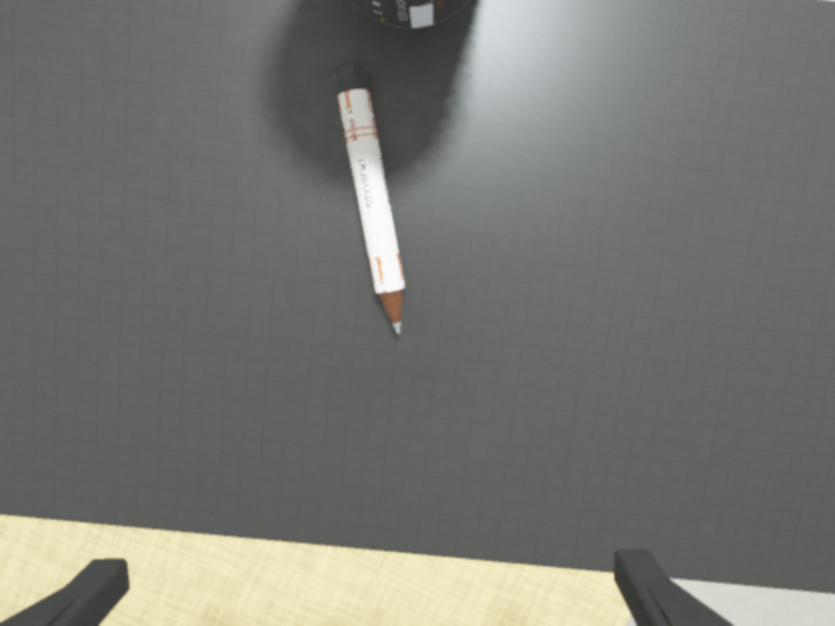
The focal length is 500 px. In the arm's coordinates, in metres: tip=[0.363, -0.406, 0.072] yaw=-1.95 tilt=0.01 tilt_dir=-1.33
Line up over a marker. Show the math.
Marker: at (370, 186)
Going straight down, the gripper lands at: (406, 387)
Offset right in the image: about -0.011 m
Offset up in the image: about 0.090 m
Image right, in the arm's axes = (cos(yaw), sin(yaw)) = (cos(-1.95), sin(-1.95)) = (-0.370, -0.929)
Image up, in the arm's axes = (-sin(yaw), cos(yaw)) = (0.929, -0.370)
Move = offset right * image right + offset up * image up = -0.011 * (-0.370, -0.929) + 0.090 * (0.929, -0.370) = (0.088, -0.023) m
New position = tip + move = (0.363, -0.406) + (0.088, -0.023) = (0.451, -0.429) m
Distance to move = sqrt(0.088^2 + (-0.023)^2) = 0.091 m
Lined up already (within 0.02 m)? 0.091 >= 0.02, so no
